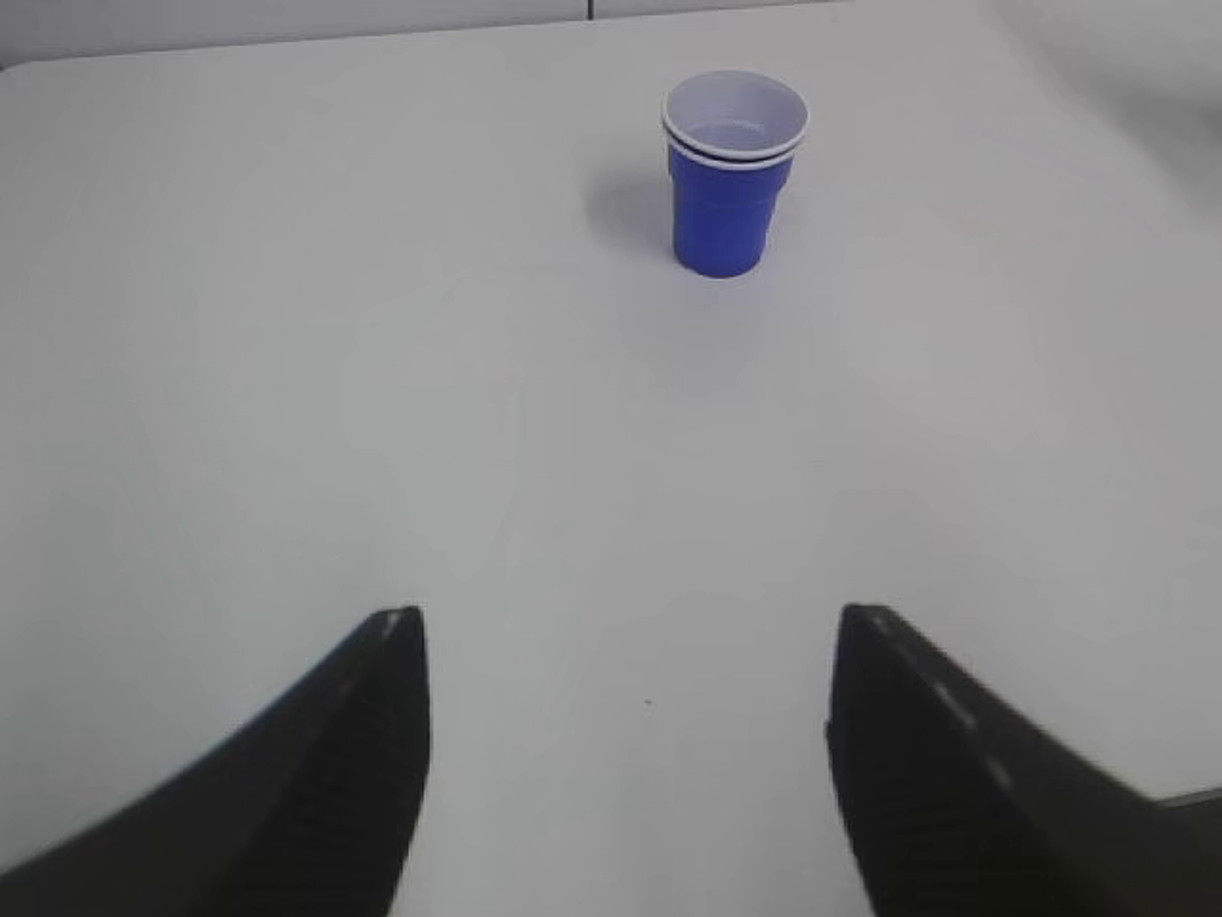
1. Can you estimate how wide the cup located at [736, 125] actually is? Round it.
About 6 cm.
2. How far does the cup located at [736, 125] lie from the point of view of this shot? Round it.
About 48 cm.
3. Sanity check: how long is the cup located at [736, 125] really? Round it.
About 10 cm.
